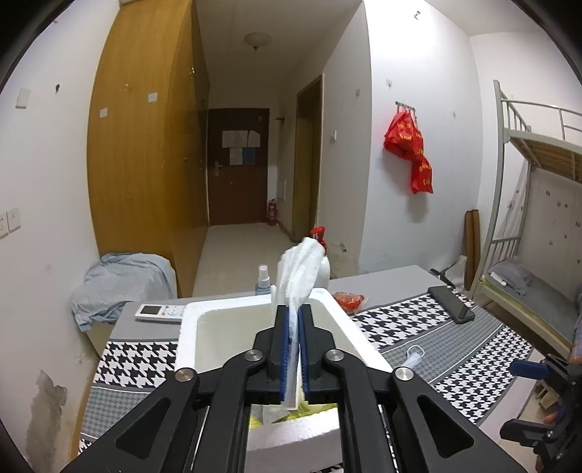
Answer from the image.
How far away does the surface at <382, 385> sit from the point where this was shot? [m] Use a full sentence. The distance from the camera to the surface at <382, 385> is 0.07 m.
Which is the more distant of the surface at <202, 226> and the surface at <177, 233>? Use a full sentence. In this photo, of the surface at <202, 226> and the surface at <177, 233>, the more distant one is the surface at <202, 226>.
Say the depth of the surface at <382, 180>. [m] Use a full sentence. The estimated depth of the surface at <382, 180> from the camera is 1.39 m.
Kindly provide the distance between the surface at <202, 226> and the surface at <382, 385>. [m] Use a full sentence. In the real scene, the surface at <202, 226> and the surface at <382, 385> are separated by 3.08 m, point to point.
